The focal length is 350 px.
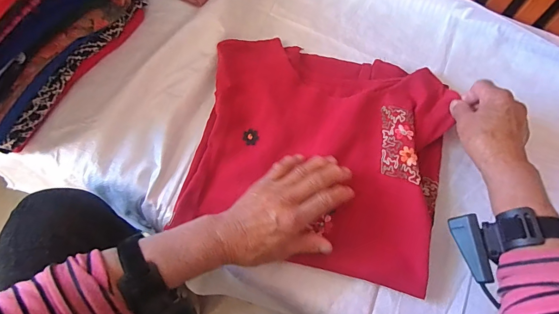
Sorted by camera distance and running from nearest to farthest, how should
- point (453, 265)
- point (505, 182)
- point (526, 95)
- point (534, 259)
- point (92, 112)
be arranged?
point (534, 259)
point (505, 182)
point (453, 265)
point (92, 112)
point (526, 95)

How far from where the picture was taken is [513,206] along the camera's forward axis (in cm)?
34.2

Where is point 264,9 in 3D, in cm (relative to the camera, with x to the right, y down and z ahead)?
(-2.3, -23.0, 53.6)

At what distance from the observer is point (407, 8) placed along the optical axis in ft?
1.807

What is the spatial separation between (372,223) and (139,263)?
26.3 centimetres

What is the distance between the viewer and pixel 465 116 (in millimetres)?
410

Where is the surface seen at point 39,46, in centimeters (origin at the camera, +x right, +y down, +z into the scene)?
(-28.9, -13.3, 40.6)

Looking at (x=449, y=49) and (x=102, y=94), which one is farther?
(x=449, y=49)

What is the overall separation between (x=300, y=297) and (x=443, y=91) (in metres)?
0.331

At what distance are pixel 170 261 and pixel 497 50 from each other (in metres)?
0.539

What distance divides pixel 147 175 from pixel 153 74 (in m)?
0.146

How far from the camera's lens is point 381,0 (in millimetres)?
555

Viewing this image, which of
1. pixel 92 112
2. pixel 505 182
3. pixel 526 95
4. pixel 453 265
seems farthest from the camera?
pixel 526 95

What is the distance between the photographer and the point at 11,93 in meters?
0.404

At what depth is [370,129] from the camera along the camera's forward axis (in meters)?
0.463

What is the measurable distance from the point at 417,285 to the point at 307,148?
0.205 m

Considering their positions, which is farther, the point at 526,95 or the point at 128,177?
the point at 526,95

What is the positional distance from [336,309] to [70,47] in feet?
1.540

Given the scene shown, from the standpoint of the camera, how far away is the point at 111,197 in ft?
1.507

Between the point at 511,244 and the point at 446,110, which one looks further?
the point at 446,110

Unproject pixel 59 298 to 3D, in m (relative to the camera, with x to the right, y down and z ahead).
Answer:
(-0.188, 0.121, 0.291)

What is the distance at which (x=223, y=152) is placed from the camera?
44.6cm

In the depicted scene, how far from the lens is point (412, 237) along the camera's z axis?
410mm
